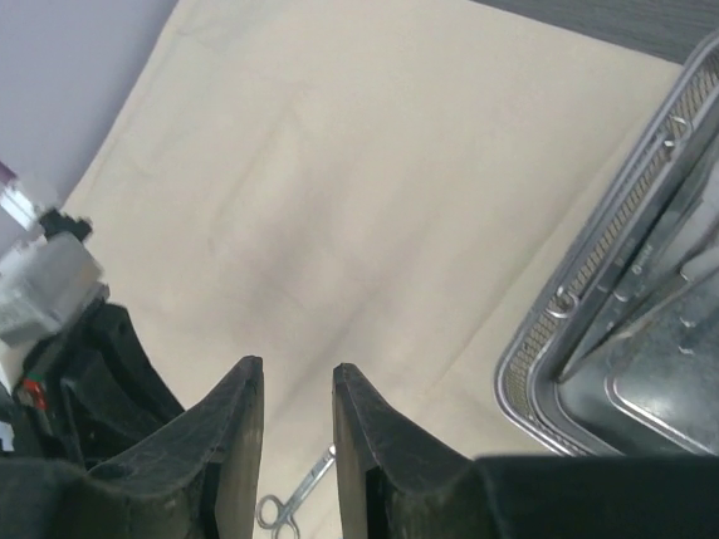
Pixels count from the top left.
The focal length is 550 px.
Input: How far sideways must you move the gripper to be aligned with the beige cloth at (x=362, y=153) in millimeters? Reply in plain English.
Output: Maybe 55 mm right.
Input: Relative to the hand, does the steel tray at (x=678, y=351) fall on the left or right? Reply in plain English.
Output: From what I can see, right.
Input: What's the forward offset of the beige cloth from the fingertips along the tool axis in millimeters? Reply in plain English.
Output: 339 mm forward.
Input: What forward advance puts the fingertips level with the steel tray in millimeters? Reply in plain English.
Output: About 104 mm along the axis.
